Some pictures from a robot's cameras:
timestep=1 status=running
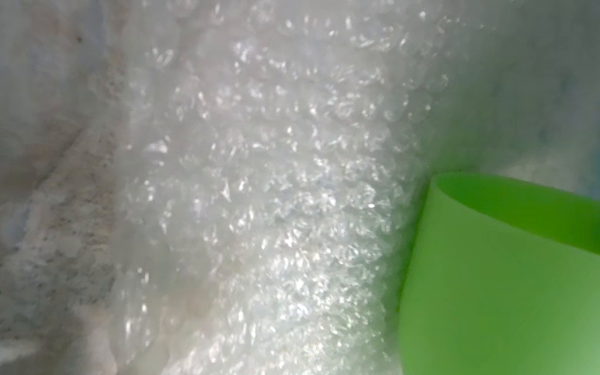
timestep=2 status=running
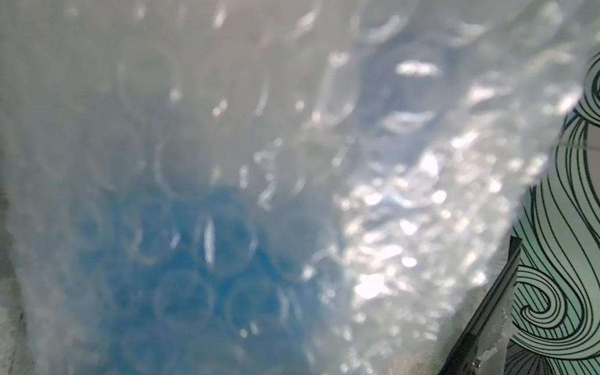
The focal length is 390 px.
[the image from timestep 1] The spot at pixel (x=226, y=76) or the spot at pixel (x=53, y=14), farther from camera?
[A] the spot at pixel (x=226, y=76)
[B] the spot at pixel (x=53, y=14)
A
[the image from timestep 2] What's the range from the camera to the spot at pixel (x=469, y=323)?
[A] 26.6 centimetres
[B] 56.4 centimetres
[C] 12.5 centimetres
B
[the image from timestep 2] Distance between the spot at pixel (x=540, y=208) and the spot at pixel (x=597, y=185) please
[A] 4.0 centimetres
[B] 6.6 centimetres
B
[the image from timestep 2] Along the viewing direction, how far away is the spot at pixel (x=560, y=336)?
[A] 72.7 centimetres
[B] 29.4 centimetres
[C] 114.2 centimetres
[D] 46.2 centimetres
A
